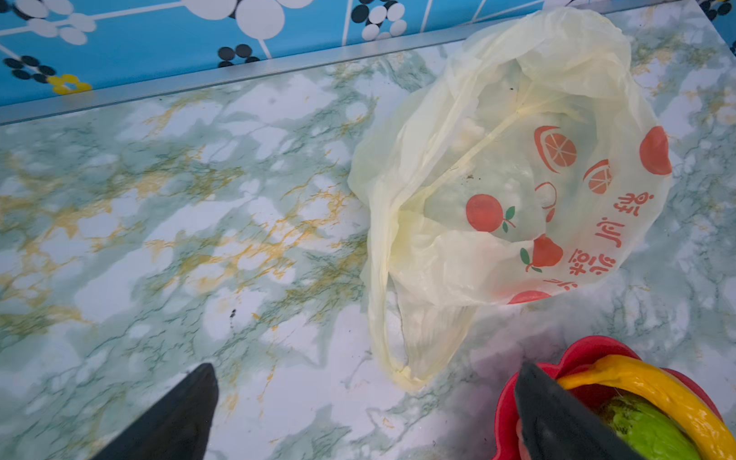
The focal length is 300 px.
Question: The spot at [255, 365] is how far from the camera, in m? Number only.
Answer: 0.295

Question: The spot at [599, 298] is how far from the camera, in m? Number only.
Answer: 0.356

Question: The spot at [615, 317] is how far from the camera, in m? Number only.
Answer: 0.354

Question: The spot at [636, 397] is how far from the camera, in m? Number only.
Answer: 0.279

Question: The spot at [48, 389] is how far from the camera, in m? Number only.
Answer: 0.269

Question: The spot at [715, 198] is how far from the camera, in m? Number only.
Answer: 0.408

